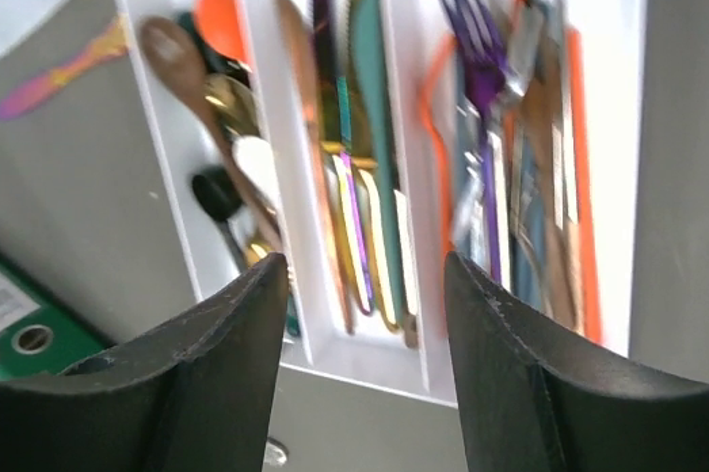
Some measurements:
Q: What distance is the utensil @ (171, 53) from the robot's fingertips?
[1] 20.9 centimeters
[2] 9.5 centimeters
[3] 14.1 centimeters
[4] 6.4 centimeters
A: [1] 20.9 centimeters
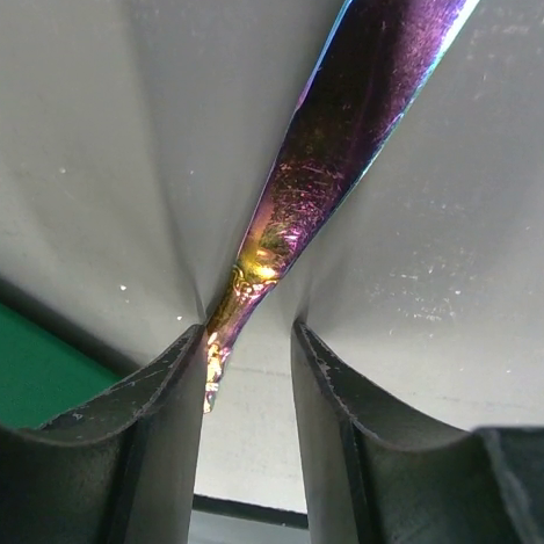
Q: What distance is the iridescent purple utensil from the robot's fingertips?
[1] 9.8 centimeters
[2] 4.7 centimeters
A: [1] 9.8 centimeters
